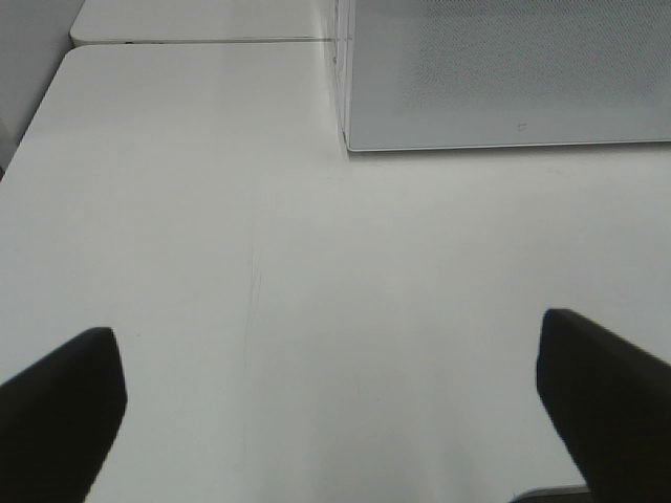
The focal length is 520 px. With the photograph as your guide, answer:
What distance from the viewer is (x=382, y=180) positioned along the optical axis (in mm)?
503

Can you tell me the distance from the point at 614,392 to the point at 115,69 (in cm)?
66.4

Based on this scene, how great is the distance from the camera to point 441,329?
397 millimetres

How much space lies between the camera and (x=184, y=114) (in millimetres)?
575

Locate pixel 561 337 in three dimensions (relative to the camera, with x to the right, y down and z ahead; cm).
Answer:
(4.9, 2.3, 11.1)

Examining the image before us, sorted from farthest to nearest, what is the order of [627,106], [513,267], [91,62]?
[91,62]
[627,106]
[513,267]

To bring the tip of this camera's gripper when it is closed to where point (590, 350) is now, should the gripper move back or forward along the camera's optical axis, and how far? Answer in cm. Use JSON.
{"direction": "back", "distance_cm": 2.0}

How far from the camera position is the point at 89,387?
10.5cm

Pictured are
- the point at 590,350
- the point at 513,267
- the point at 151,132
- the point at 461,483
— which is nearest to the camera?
the point at 590,350

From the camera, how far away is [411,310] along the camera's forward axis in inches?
16.06

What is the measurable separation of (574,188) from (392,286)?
0.210 meters

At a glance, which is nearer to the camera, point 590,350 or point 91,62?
point 590,350

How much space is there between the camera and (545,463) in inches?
13.12

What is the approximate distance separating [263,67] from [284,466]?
46.6 centimetres

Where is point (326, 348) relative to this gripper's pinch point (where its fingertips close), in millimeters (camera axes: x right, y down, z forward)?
(-5, 58, 266)

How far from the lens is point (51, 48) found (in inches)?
25.20

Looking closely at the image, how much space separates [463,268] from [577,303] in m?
0.089

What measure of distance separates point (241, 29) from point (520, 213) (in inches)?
17.60

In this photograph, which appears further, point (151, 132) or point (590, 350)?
point (151, 132)

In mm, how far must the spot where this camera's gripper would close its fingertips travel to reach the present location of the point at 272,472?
245

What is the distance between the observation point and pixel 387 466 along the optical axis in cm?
33.2

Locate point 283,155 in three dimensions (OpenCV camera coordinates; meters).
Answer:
(-0.051, -0.075, 0.529)

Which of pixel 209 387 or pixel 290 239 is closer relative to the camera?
pixel 209 387

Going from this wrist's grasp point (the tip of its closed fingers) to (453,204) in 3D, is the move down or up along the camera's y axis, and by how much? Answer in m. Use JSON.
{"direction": "up", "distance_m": 0.054}

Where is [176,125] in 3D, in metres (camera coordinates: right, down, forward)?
(-0.170, -0.112, 0.563)

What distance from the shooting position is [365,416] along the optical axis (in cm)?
35.3

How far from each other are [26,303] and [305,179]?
0.258 m
